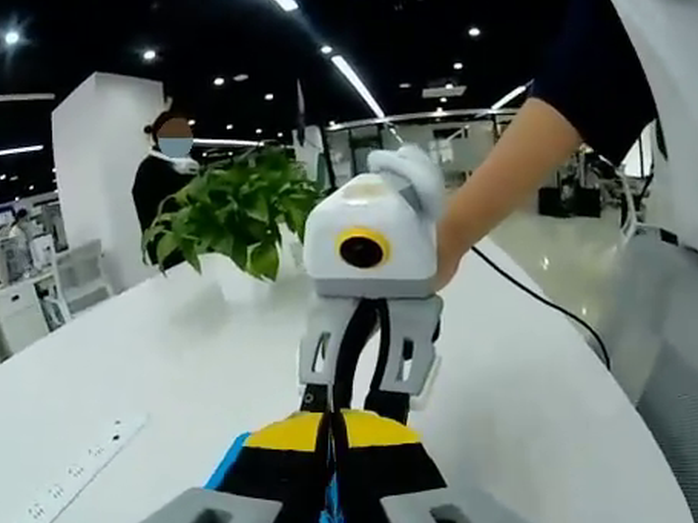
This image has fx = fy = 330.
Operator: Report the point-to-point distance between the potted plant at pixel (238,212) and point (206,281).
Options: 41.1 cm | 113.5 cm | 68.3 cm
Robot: 41.1 cm
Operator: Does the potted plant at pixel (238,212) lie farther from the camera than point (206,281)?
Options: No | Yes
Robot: No
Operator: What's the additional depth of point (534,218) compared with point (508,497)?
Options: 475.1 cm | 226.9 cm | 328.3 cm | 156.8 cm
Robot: 475.1 cm
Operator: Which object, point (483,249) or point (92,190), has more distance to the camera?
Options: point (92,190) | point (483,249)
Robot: point (92,190)
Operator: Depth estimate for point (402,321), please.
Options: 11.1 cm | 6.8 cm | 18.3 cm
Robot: 18.3 cm
